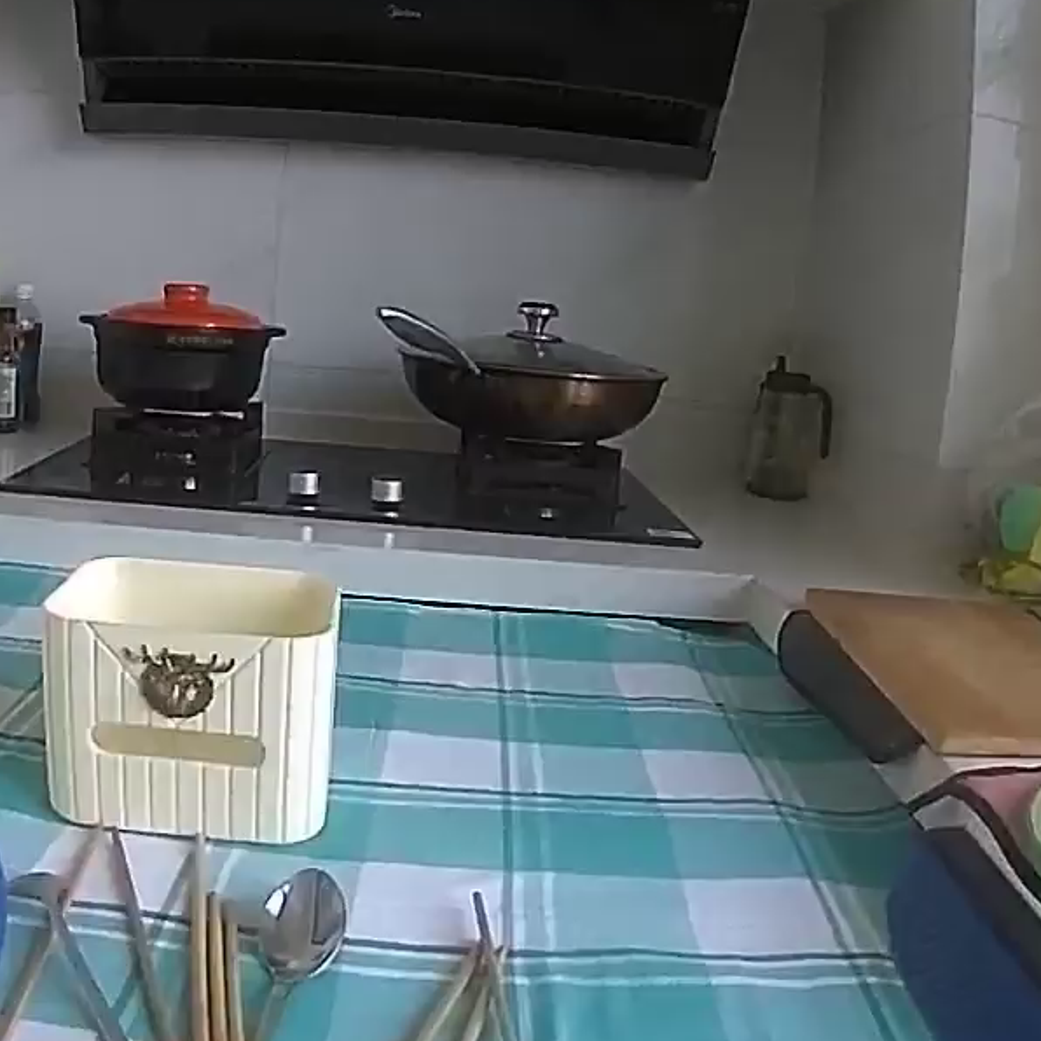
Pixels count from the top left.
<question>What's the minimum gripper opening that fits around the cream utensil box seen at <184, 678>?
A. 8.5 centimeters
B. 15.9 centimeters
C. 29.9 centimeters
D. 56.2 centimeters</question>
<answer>B</answer>
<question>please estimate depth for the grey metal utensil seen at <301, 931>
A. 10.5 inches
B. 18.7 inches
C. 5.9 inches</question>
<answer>B</answer>
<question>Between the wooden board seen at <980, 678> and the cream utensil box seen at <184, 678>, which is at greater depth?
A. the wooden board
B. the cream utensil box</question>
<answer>A</answer>
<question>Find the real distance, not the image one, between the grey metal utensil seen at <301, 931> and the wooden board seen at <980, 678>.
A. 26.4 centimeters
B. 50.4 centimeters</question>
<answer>B</answer>
